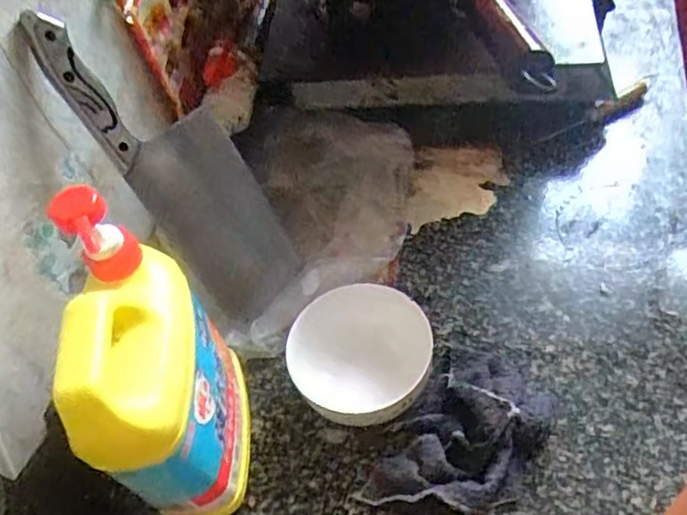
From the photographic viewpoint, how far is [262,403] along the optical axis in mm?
579

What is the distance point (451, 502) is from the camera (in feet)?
1.556

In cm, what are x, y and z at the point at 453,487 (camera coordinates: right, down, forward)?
(8.3, 17.4, 47.9)

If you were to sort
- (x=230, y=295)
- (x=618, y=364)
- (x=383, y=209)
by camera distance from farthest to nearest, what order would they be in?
(x=383, y=209), (x=230, y=295), (x=618, y=364)

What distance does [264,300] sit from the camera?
0.643 metres

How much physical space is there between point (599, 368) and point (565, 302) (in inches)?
2.85

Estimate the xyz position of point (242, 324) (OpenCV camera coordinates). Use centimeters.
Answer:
(-9.4, 6.4, 62.1)

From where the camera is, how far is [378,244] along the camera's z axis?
2.160 ft

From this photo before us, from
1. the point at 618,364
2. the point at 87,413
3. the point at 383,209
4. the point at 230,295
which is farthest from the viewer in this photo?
the point at 383,209

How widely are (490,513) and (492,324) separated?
171 millimetres

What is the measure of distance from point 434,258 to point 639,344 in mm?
209

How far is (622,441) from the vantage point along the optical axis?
50.2 centimetres

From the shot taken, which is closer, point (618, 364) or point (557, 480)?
point (557, 480)

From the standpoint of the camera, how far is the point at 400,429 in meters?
0.532

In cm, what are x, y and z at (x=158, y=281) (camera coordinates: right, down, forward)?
(-12.1, 1.6, 44.3)

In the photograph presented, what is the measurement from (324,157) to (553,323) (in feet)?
1.024

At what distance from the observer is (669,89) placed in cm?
74.1

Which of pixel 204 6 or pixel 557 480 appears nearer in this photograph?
pixel 557 480

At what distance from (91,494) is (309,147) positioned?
1.341 ft

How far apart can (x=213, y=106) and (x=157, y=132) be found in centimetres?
9.4

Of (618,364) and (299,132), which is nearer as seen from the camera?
(618,364)

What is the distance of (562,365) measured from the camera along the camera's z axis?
0.549 metres

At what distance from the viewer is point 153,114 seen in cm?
62.1
